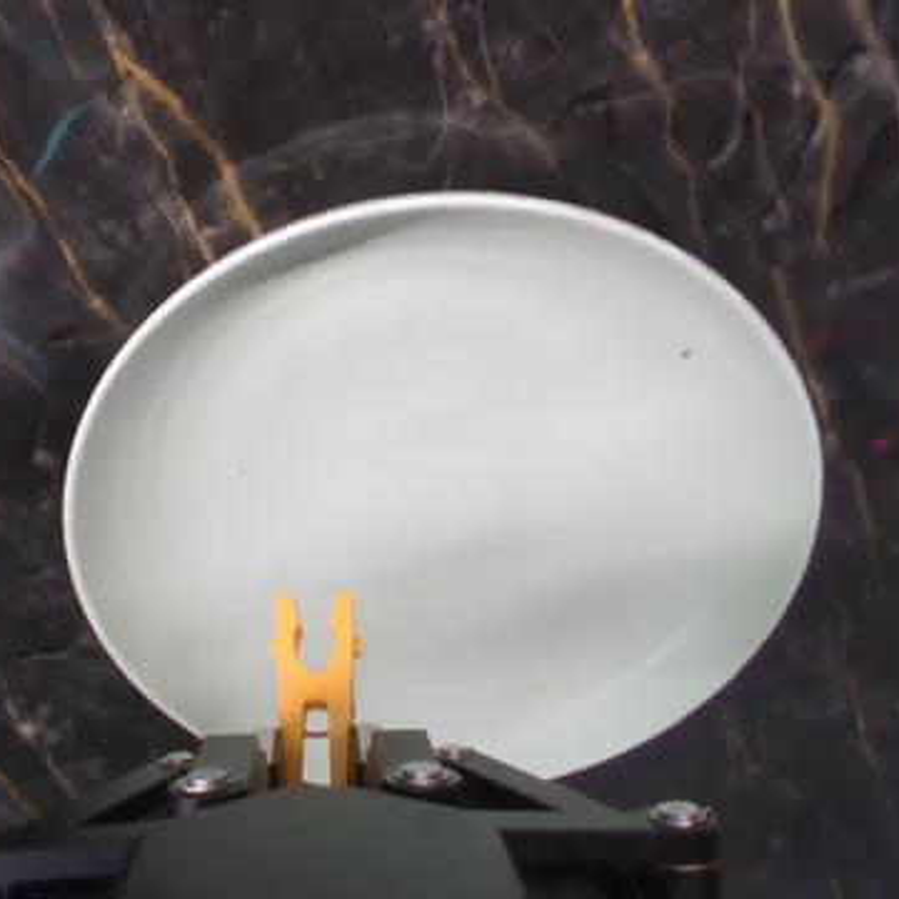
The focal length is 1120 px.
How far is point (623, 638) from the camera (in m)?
0.344
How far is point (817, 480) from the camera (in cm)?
28.7
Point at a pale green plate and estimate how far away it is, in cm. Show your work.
Position in the image: (530, 428)
Endpoints: (79, 429), (817, 523)
Span in pixels = sqrt((817 - 79)^2 + (523 - 429)^2) = 744 px
Physical span: about 19.1 cm
Distance from the camera = focal length * physical span / span in pixels = 1120 * 19.1 / 744 = 28.8 cm
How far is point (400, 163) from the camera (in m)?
0.273
